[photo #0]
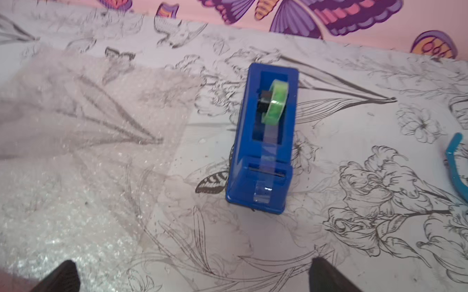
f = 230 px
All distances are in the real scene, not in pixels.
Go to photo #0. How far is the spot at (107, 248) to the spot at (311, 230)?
0.205 m
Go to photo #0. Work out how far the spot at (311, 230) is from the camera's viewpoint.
0.258 m
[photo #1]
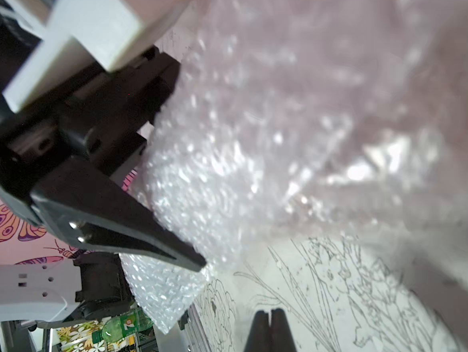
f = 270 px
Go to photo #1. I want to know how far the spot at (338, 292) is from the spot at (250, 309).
0.112 m
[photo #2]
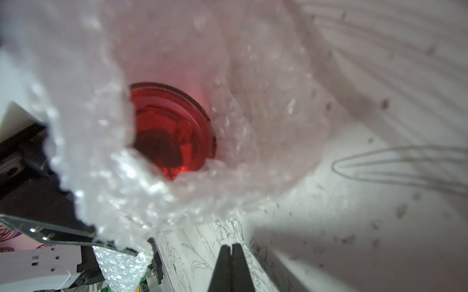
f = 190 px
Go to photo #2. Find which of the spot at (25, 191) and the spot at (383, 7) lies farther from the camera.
The spot at (25, 191)
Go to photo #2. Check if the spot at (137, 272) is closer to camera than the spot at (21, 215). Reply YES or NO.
NO
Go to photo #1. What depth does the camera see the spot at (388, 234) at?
0.091 m
